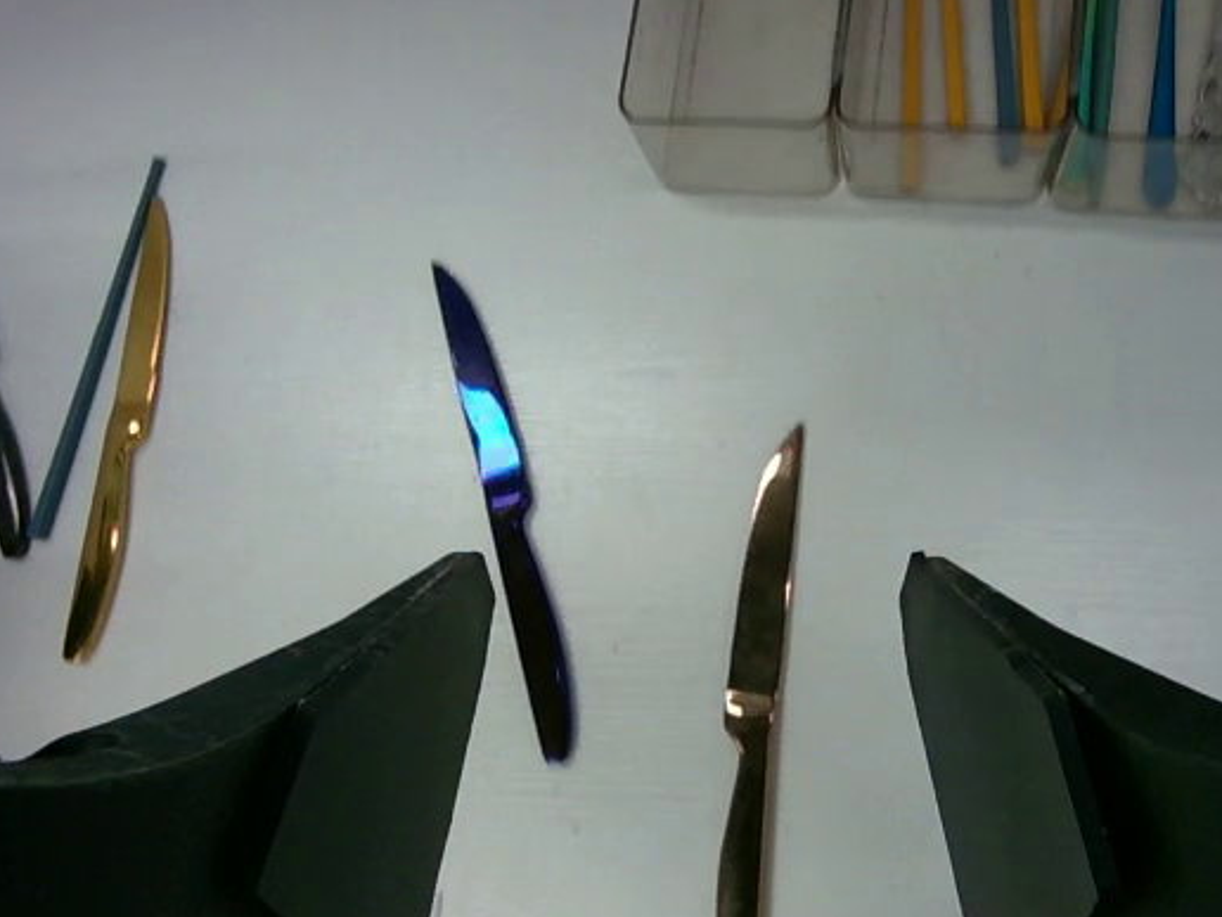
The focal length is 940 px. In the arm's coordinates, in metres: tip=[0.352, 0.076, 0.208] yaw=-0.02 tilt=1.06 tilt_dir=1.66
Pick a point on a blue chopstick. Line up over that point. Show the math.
Blue chopstick: pixel (48, 505)
Spot straight below the gripper: (803, 606)
Offset right in the image ≈ -0.341 m
Offset up in the image ≈ 0.046 m
Image right, in the arm's axes = (cos(yaw), sin(yaw)) = (cos(-0.02), sin(-0.02)) = (1.000, -0.020)
Image up, in the arm's axes = (-sin(yaw), cos(yaw)) = (0.020, 1.000)
Move = offset right × image right + offset up × image up = -0.341 × (1.000, -0.020) + 0.046 × (0.020, 1.000) = (-0.340, 0.053) m
Target = tip + move = (0.352, 0.076) + (-0.340, 0.053) = (0.012, 0.129) m
Length of the move = √((-0.340)² + 0.053²) = 0.344 m
Lined up before the move (within 0.02 m)? 0.344 ≥ 0.02, so no
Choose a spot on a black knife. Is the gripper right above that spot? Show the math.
Black knife: pixel (479, 387)
Spot straight below the gripper: (803, 606)
Offset right in the image ≈ -0.133 m
Offset up in the image ≈ 0.091 m
Image right, in the arm's axes = (cos(yaw), sin(yaw)) = (cos(-0.02), sin(-0.02)) = (1.000, -0.020)
Image up, in the arm's axes = (-sin(yaw), cos(yaw)) = (0.020, 1.000)
Move = offset right × image right + offset up × image up = -0.133 × (1.000, -0.020) + 0.091 × (0.020, 1.000) = (-0.131, 0.094) m
Target = tip + move = (0.352, 0.076) + (-0.131, 0.094) = (0.221, 0.170) m
Length of the move = √((-0.131)² + 0.094²) = 0.161 m
Lined up (within 0.02 m)? 0.161 ≥ 0.02, so no
